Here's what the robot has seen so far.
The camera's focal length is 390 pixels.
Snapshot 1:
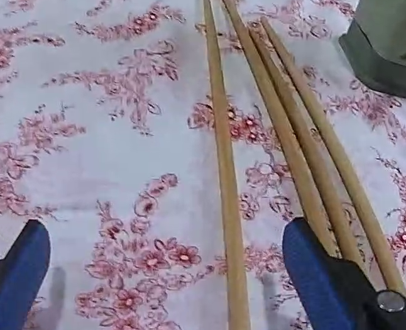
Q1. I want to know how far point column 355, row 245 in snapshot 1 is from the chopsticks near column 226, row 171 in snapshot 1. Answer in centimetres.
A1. 7

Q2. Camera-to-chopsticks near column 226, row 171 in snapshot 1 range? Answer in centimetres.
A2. 18

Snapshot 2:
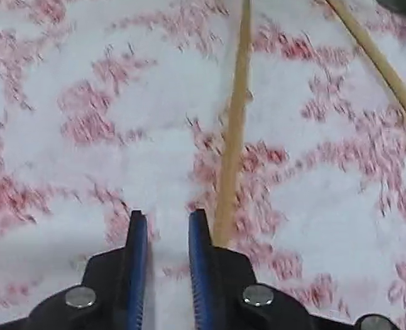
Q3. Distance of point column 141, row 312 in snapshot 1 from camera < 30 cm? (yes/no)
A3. yes

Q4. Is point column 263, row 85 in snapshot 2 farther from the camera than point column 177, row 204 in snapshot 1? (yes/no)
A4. yes

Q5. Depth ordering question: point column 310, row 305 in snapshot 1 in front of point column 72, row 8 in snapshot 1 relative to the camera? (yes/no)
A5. yes

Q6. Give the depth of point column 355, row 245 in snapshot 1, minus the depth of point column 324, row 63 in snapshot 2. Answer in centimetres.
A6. -4

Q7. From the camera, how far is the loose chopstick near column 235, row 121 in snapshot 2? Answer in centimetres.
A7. 18

